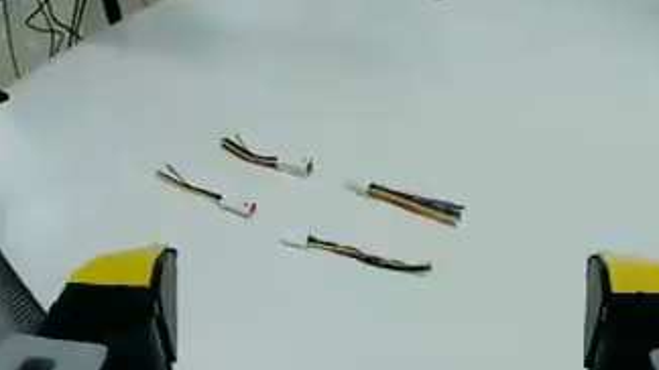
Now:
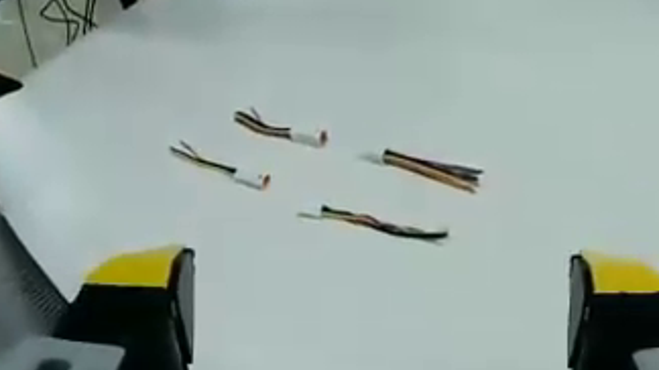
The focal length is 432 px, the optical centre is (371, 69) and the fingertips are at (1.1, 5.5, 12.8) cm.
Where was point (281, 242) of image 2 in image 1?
[267, 270]
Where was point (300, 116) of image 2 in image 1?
[285, 145]
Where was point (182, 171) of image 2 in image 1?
[167, 195]
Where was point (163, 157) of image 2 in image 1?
[149, 180]
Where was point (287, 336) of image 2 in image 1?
[274, 362]
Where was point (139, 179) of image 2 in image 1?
[123, 200]
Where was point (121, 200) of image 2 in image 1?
[104, 219]
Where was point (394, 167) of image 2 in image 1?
[378, 200]
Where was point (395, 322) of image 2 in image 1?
[381, 351]
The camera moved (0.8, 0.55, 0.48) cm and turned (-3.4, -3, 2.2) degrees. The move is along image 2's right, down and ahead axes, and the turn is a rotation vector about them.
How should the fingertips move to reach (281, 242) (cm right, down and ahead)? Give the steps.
Same point in image 1: (267, 270)
Lens distortion: too large to triangulate
Depth by eye ~ 23.9 cm
Right of the camera ~ -5.4 cm
Down from the camera ~ 10.4 cm
Offset = (right, down, depth) - fingertips = (-5.4, 10.4, 23.9) - (1.1, 5.5, 12.8) = (-6.5, 4.9, 11.1) cm
Would the fingertips close on that exact spot? no
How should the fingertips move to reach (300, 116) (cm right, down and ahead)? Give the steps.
Same point in image 1: (285, 145)
Lens distortion: small
Without the rotation = (285, 145) rotated by (3.4, 3, -2.2) degrees = (311, 121)
Shift in x = 311 - 300 = 11 px
Pixels from centre = 311 - 371 = -60 px
Depth = (focal length * move right - pixels from centre * move ahead) / shift = (432 * 0.8 - (-60) * 0.48) / 11 = (345.6 - (-28.8)) / 11 = 374.4 / 11 = 34.0 cm
Right of the camera = (x - centre x) * depth / focal length = (300 - 371) * 34.0 / 432 = -5.6 cm
Down from the camera = (y - centre y) * depth / focal length = (116 - 69) * 34.0 / 432 = 3.7 cm
Offset = (right, down, depth) - fingertips = (-5.6, 3.7, 34.0) - (1.1, 5.5, 12.8) = (-6.7, -1.8, 21.2) cm
Would the fingertips close on that exact spot? no
